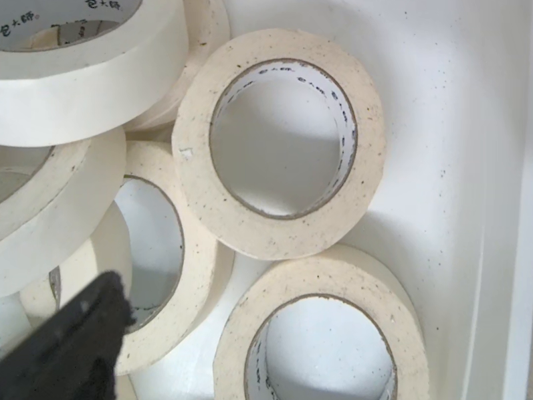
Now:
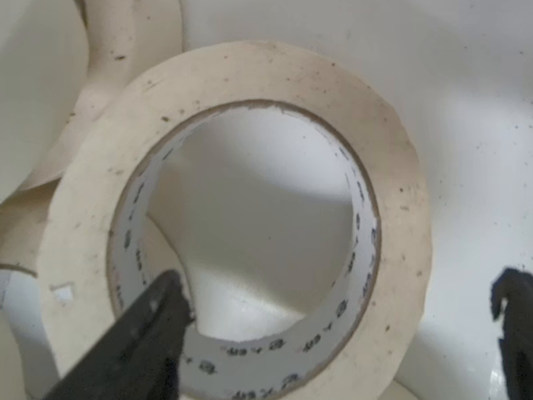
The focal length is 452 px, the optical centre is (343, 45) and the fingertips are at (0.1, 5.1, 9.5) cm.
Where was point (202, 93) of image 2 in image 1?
[258, 54]
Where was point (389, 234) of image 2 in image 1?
[362, 132]
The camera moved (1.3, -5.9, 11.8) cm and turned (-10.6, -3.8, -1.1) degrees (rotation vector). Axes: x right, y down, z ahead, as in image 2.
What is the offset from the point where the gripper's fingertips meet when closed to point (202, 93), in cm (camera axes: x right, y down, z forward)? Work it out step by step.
Same point in image 1: (258, 54)
Lens distortion: small
With the camera's turn undone = (258, 54) rotated by (10.6, 3.8, 1.1) degrees = (288, -31)
Shift in y = -31 - 93 = -124 px
Pixels from centre = -31 - 45 = -76 px
Depth = (focal length * move down - pixels from centre * move ahead) / shift = (452 * (-5.9) - (-76) * 11.8) / (-124) = (-2666.8 - (-896.8)) / (-124) = -1770 / (-124) = 14.3 cm
Right of the camera = (x - centre x) * depth / focal length = (202 - 343) * 14.3 / 452 = -4.5 cm
Down from the camera = (y - centre y) * depth / focal length = (93 - 45) * 14.3 / 452 = 1.5 cm
Offset = (right, down, depth) - fingertips = (-4.5, 1.5, 14.3) - (0.1, 5.1, 9.5) = (-4.6, -3.6, 4.8) cm
Between the fingers? no
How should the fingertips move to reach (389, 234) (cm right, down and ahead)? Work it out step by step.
Same point in image 1: (362, 132)
Lens distortion: small
With the camera's turn undone = (362, 132) rotated by (10.6, 3.8, 1.1) degrees = (391, 48)
Shift in y = 48 - 234 = -186 px
Pixels from centre = 48 - 45 = 3 px
Depth = (focal length * move down - pixels from centre * move ahead) / shift = (452 * (-5.9) - 3 * 11.8) / (-186) = (-2666.8 - 35.4) / (-186) = -2702.2 / (-186) = 14.5 cm
Right of the camera: about 1.5 cm
Down from the camera: about 5.7 cm
Offset = (right, down, depth) - fingertips = (1.5, 5.7, 14.5) - (0.1, 5.1, 9.5) = (1.4, 0.6, 5.0) cm
Between the fingers? no
